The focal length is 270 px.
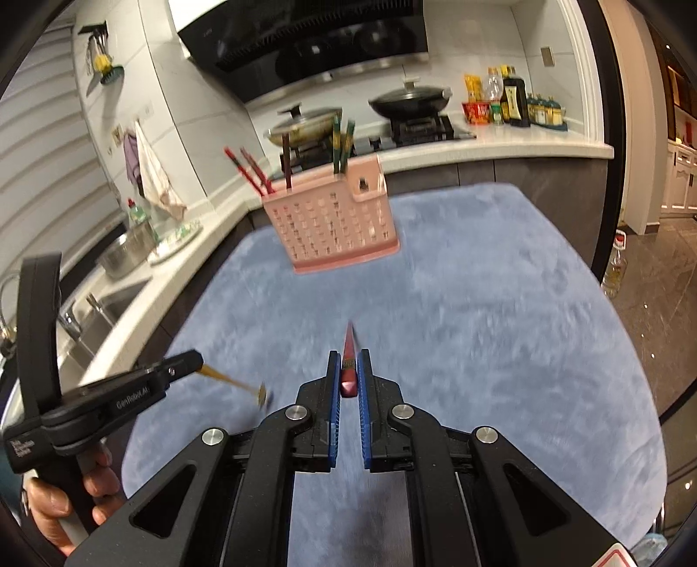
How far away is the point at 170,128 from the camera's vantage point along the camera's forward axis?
25.10 inches

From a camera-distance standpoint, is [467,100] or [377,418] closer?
[377,418]

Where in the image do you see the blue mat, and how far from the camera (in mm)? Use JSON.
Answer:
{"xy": [501, 327], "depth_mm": 265}

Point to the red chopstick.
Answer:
(349,356)

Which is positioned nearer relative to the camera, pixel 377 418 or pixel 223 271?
pixel 377 418

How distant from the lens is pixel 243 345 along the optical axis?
367 mm

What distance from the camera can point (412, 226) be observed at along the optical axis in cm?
47.3

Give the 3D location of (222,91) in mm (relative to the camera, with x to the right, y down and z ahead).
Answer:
(-579, -915, 865)

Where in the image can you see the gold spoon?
(235, 382)

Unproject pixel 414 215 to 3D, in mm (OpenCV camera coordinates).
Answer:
(125, -151, 500)

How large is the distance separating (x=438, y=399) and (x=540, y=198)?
32.73 inches

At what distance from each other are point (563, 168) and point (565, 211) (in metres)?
0.17

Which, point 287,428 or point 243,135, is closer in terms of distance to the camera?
point 287,428

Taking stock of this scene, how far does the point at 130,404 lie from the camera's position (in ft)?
0.30

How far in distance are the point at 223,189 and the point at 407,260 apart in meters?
0.82

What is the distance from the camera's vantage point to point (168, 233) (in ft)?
2.92

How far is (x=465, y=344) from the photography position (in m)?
0.27

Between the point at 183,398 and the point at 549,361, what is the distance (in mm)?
465

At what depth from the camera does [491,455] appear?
0.179ft

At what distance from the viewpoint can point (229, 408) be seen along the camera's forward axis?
28.8 cm
